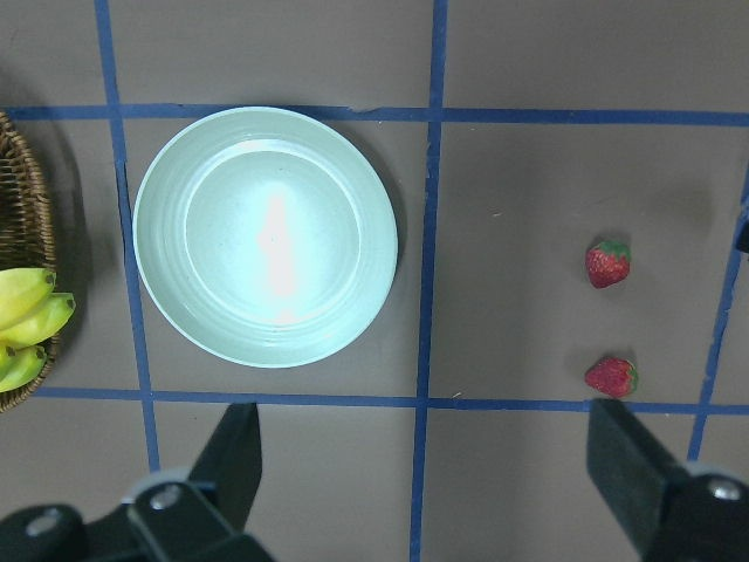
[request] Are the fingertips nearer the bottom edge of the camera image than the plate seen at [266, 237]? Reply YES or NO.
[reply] YES
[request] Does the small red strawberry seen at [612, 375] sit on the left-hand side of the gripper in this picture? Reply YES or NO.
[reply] NO
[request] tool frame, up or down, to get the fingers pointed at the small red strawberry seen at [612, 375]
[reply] down
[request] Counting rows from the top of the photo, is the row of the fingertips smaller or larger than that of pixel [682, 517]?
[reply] smaller
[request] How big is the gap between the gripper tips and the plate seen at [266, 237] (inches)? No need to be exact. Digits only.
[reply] 12
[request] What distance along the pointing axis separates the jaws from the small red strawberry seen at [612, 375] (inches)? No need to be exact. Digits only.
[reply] 11
